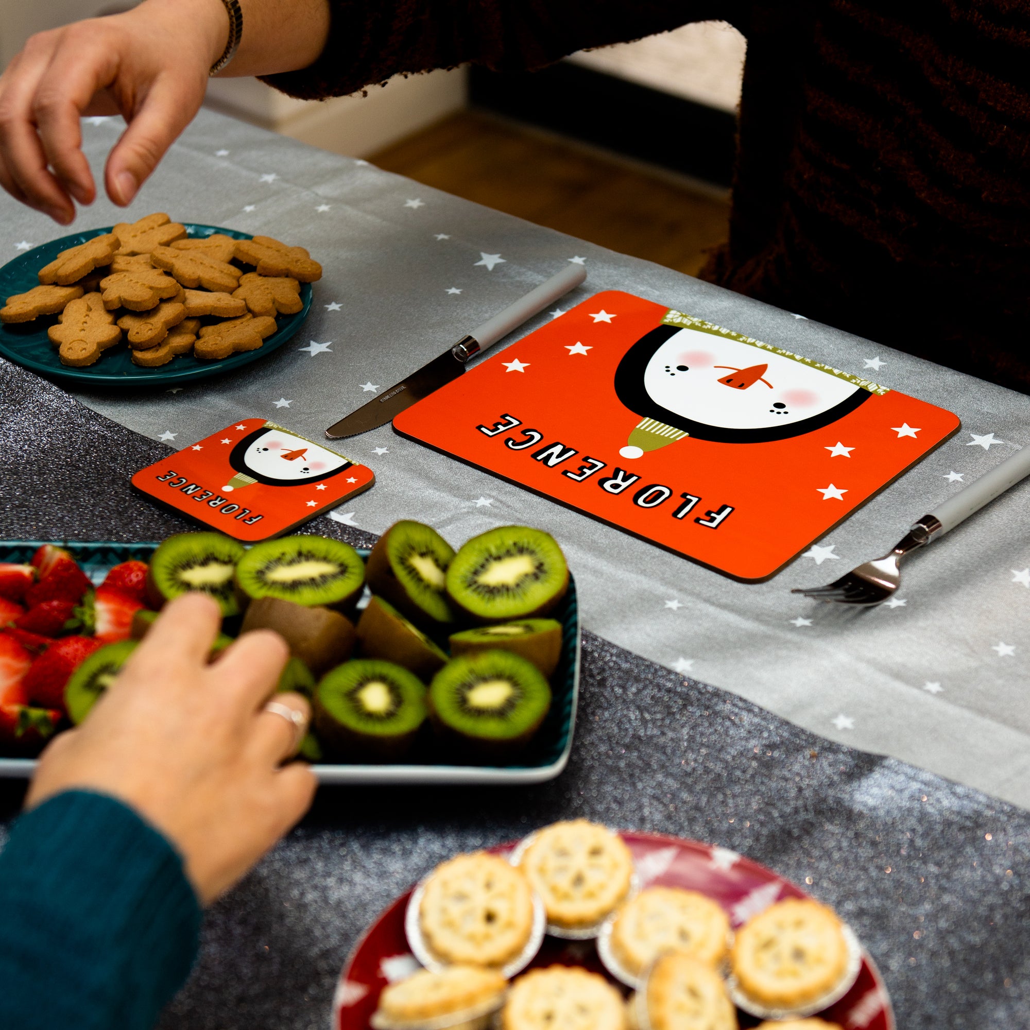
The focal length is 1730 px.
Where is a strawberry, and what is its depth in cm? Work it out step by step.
Location: (56, 669)
Edge pixels: (31, 700), (84, 636)
Span in pixels = sqrt((84 - 31)**2 + (700 - 636)**2) = 83 px
Physical span ~ 3.5 cm
Distance from the camera = focal length * physical span / span in pixels = 1730 * 3.5 / 83 = 73.0 cm
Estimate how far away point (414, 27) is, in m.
1.079
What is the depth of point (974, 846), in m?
0.721
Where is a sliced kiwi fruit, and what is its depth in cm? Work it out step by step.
Location: (302, 571)
Edge pixels: (236, 568), (363, 574)
Span in pixels = sqrt((363 - 236)**2 + (574 - 568)**2) = 127 px
Physical span ~ 5.6 cm
Distance from the camera = focal length * physical span / span in pixels = 1730 * 5.6 / 127 = 76.3 cm
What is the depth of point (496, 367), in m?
0.973
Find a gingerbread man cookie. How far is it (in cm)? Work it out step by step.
Location: (196, 269)
Edge pixels: (150, 253), (239, 282)
Span in pixels = sqrt((239 - 150)**2 + (282 - 253)**2) = 94 px
Physical span ~ 5.3 cm
Distance from the camera = focal length * physical span / span in pixels = 1730 * 5.3 / 94 = 97.5 cm
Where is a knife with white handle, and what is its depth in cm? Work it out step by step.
Location: (455, 357)
Edge pixels: (329, 438), (585, 269)
Span in pixels = sqrt((585 - 329)**2 + (438 - 269)**2) = 307 px
Physical span ~ 17.2 cm
Distance from the camera = focal length * physical span / span in pixels = 1730 * 17.2 / 307 = 96.9 cm
